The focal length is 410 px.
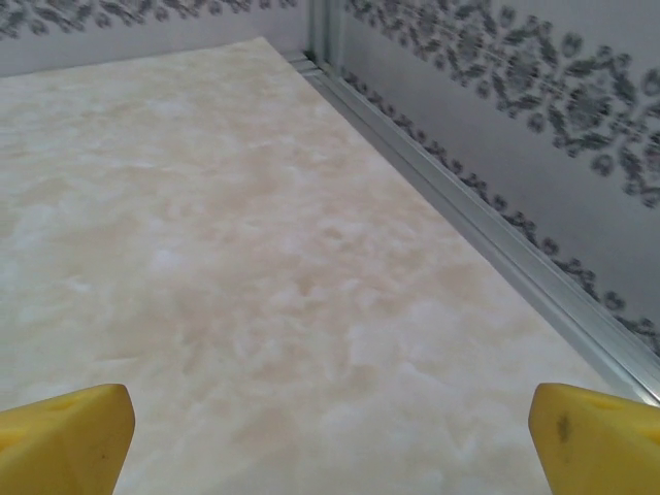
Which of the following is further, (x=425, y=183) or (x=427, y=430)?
(x=425, y=183)

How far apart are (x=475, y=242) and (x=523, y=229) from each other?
0.194ft

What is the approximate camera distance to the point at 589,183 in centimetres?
27.4

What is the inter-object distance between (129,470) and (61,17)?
0.446 metres

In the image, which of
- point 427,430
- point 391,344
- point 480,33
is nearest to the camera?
point 427,430

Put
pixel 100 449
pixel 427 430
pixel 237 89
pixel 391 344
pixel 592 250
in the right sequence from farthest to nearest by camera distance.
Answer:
pixel 237 89 → pixel 592 250 → pixel 391 344 → pixel 427 430 → pixel 100 449

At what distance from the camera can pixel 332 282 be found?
24.7 cm

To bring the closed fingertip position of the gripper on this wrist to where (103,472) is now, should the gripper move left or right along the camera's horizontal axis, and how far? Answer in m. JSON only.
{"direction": "left", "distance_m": 0.047}

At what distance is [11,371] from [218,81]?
331mm

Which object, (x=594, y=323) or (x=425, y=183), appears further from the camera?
(x=425, y=183)

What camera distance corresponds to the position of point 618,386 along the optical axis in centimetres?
21.8

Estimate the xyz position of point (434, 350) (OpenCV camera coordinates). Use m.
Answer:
(0.056, 0.053, 0.217)

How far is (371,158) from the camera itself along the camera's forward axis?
34.0cm

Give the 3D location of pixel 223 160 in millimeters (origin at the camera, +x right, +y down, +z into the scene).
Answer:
(-87, -75, 331)

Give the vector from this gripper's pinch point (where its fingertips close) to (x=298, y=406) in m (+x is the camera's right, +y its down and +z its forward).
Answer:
(-0.016, 0.039, 0.100)

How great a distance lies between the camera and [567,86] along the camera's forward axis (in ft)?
0.877

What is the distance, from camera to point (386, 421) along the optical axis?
0.625 feet

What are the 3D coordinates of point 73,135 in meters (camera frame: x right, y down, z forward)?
(-0.221, -0.100, 0.346)

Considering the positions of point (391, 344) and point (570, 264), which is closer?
point (391, 344)

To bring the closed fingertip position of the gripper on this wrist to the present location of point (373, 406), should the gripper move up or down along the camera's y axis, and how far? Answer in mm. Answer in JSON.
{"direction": "down", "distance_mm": 39}

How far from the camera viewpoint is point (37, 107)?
1.234 ft

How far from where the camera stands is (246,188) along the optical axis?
0.307m

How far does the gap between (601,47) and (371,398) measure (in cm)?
24.5

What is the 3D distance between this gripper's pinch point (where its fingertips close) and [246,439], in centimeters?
10.9

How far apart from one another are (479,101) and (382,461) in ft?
0.959

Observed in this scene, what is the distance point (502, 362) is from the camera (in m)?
0.213

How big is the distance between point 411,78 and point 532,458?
1.174 ft
